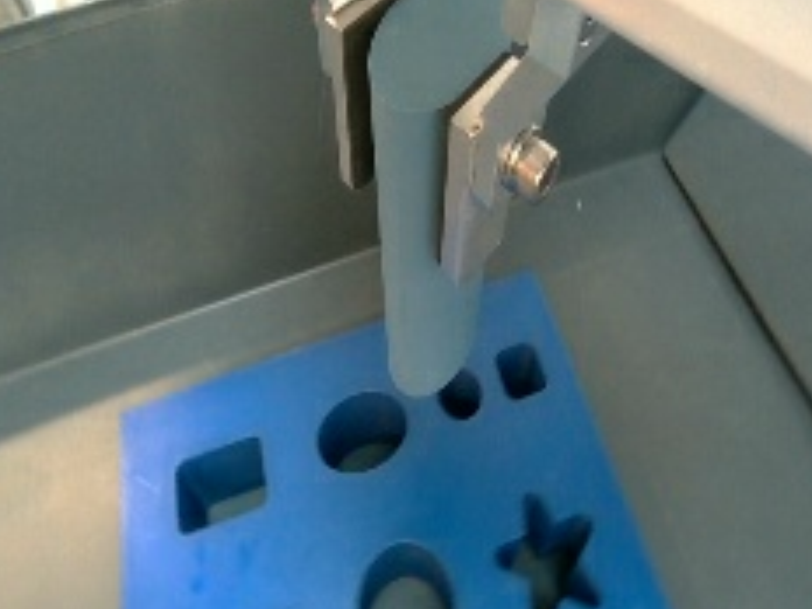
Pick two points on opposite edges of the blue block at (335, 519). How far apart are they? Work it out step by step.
True size ≈ 23.4 cm
Edges: (124, 519), (631, 519)
Size in the image = 631 - 124 = 507 px
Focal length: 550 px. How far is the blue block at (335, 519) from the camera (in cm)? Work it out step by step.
Depth = focal length × true size / size in the image = 550 × 23.4 / 507 = 25.4 cm
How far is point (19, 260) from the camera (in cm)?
31.4
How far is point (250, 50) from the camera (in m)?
0.296
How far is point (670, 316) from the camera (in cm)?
34.5
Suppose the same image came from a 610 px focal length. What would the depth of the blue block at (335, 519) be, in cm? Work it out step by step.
Depth = focal length × true size / size in the image = 610 × 23.4 / 507 = 28.2 cm
